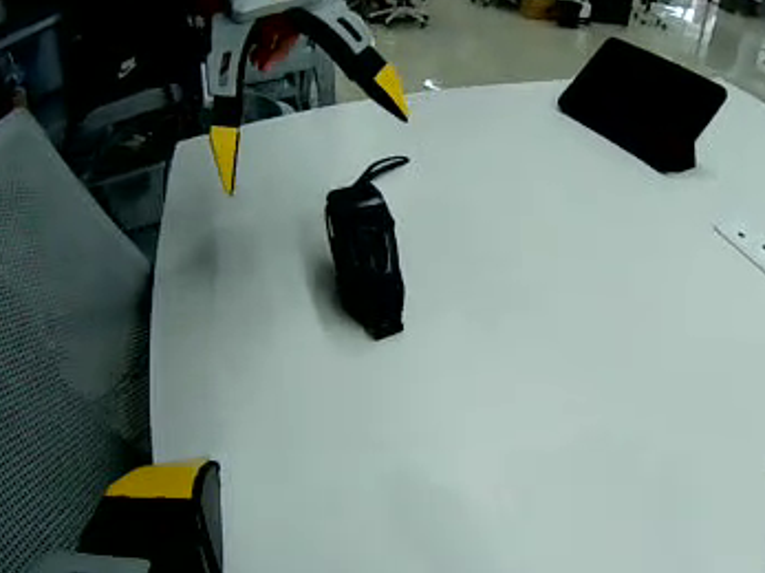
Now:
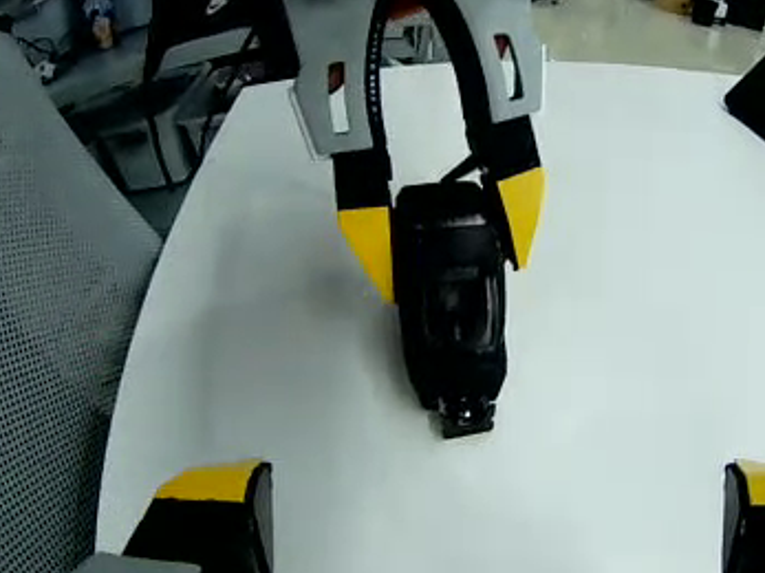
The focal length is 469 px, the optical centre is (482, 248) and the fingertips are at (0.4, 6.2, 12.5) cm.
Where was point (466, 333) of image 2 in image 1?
[377, 263]
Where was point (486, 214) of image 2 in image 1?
[380, 198]
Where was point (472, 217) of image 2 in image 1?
[373, 199]
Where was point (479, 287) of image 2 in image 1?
[380, 236]
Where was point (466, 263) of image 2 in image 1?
[371, 225]
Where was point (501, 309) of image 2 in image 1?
[394, 248]
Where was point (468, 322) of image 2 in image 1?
[377, 255]
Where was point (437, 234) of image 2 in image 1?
[354, 212]
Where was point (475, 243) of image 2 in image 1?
[375, 214]
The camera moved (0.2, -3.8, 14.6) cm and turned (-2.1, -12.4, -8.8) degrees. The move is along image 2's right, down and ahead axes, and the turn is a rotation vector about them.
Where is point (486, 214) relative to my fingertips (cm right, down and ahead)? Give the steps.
Same point in image 1: (380, 198)
Lens distortion: too large to triangulate
Depth ≈ 19.1 cm
Right of the camera = (x − centre x) × depth / focal length = (486 − 482) × 19.1 / 469 = 0.2 cm
Down from the camera = (y − centre y) × depth / focal length = (214 − 248) × 19.1 / 469 = -1.4 cm
From the fingertips = (right, down, depth) − fingertips = (0.2, -1.4, 19.1) − (0.4, 6.2, 12.5) = (-0.2, -7.6, 6.6) cm
Is that point where the fingertips would close? no
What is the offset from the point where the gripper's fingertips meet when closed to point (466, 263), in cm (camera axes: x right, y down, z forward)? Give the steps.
Same point in image 1: (371, 225)
Lens distortion: small
With the camera's turn undone = (371, 225) rotated by (2.1, 12.4, 8.8) degrees = (480, 200)
Parallax in y = 200 − 263 = -63 px
Pixels from centre = 200 − 248 = -48 px
Depth = (focal length × move down − pixels from centre × move ahead) / parallax = (469 × (-3.8) − (-48) × 14.6) / (-63) = (-1782.2 − (-700.8)) / (-63) = -1081.4 / (-63) = 17.2 cm
Right of the camera = (x − centre x) × depth / focal length = (466 − 482) × 17.2 / 469 = -0.6 cm
Down from the camera = (y − centre y) × depth / focal length = (263 − 248) × 17.2 / 469 = 0.6 cm
From the fingertips = (right, down, depth) − fingertips = (-0.6, 0.6, 17.2) − (0.4, 6.2, 12.5) = (-1.0, -5.6, 4.7) cm
Is that point where the fingertips would close? no
